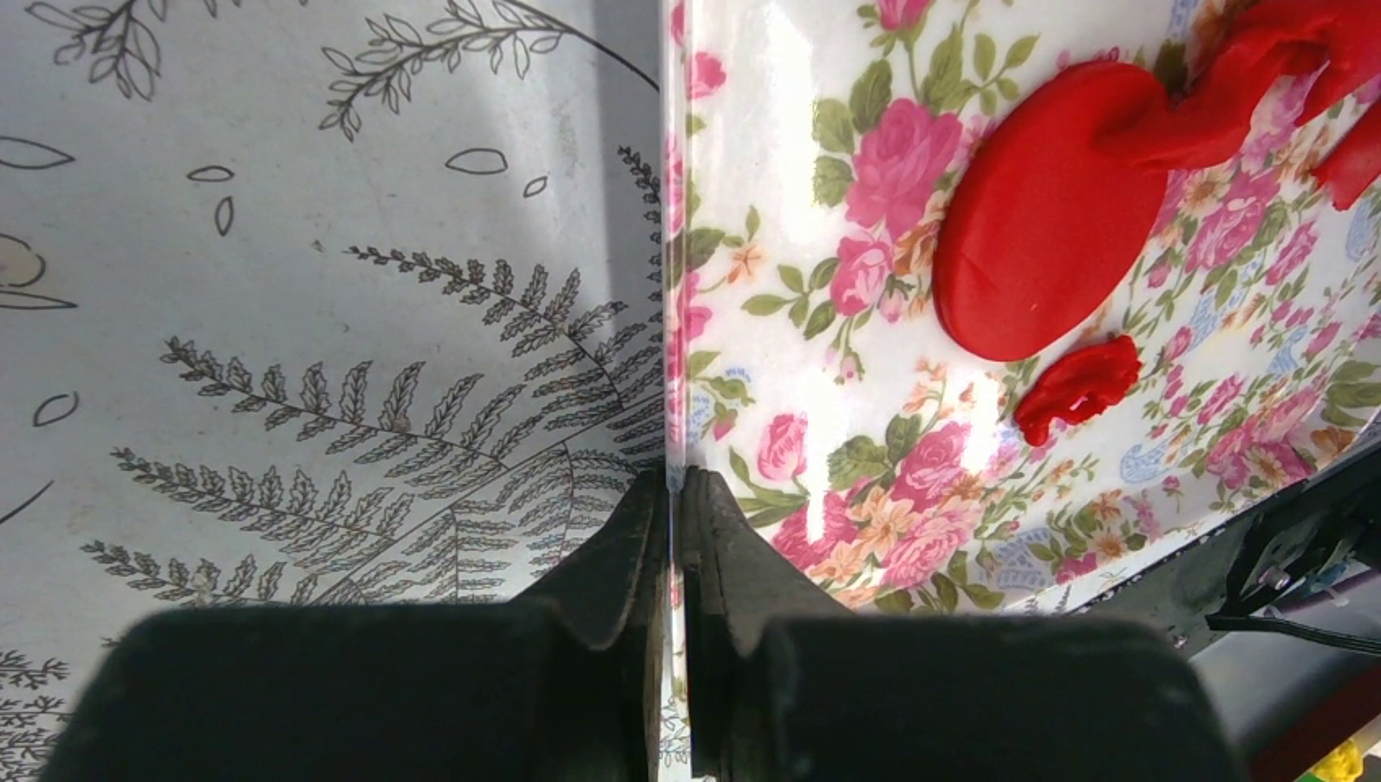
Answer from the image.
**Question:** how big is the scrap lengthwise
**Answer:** 1.5 inches.

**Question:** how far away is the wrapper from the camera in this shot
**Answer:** 5.8 inches.

